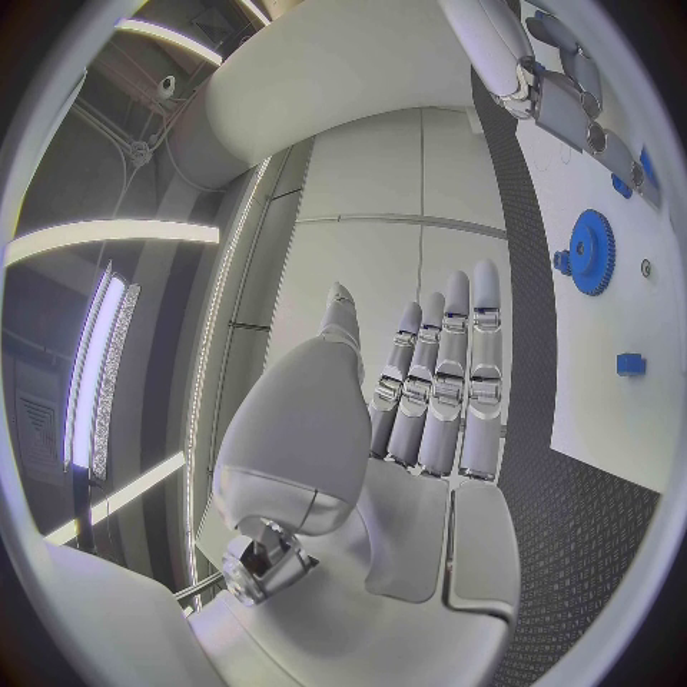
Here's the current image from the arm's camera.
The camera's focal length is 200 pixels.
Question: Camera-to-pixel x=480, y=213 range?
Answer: 77 cm.

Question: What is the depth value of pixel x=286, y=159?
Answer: 182 cm.

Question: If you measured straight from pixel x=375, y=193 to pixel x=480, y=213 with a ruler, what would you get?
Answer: 58 cm.

